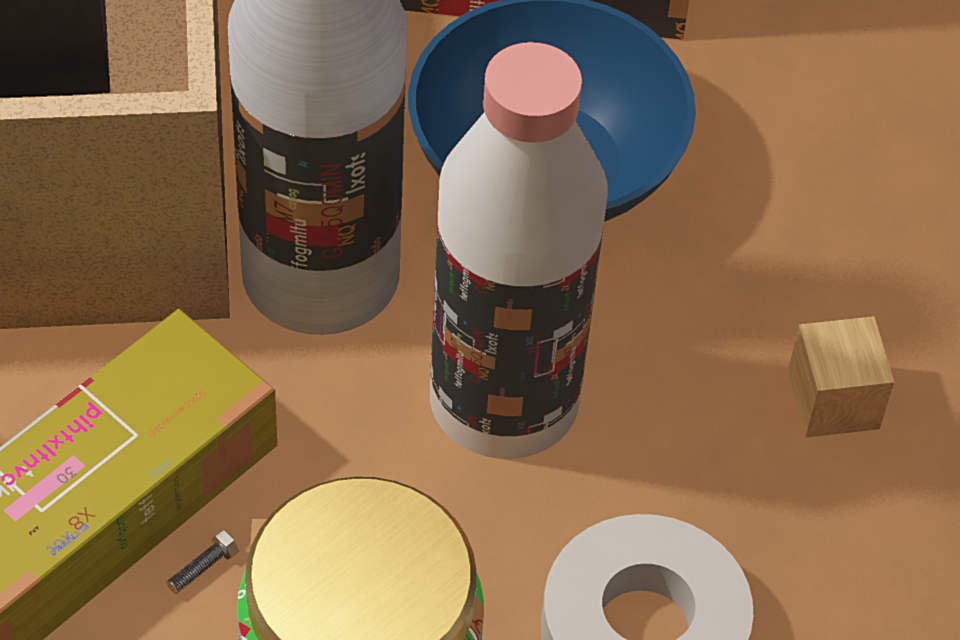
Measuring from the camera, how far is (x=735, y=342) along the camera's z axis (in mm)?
956

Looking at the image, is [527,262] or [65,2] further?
[65,2]

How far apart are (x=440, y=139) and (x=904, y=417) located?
20.7 cm

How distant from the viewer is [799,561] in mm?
902

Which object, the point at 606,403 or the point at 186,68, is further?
the point at 186,68

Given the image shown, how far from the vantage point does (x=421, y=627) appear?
71.7 cm

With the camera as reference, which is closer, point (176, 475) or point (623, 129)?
point (176, 475)

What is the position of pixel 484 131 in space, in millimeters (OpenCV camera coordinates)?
(1, -60, 809)

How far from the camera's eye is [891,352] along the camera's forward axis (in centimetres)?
95.6

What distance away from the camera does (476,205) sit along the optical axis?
2.683 feet

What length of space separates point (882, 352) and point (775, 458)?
0.179 ft

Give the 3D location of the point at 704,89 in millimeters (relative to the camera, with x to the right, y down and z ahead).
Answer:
(91, -93, 1028)

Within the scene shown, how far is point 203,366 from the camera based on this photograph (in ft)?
2.930

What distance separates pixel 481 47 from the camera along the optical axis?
3.289ft

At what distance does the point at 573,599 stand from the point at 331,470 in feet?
0.348

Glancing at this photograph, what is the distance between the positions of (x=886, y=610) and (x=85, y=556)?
0.912ft

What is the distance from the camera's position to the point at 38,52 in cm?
98.4
